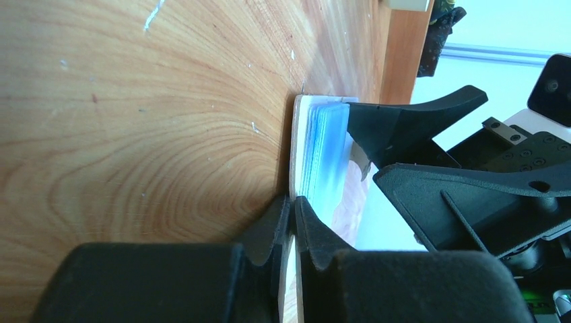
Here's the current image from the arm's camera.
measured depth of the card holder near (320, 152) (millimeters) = 163
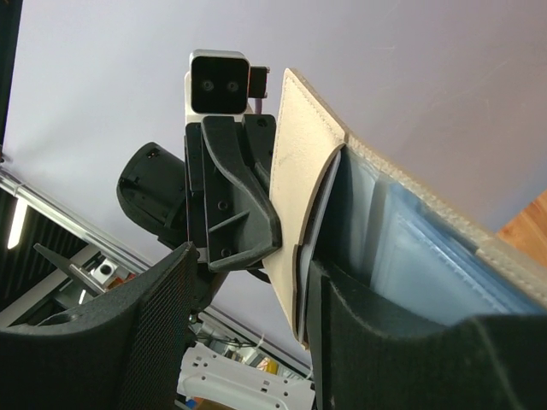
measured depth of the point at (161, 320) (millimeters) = 91
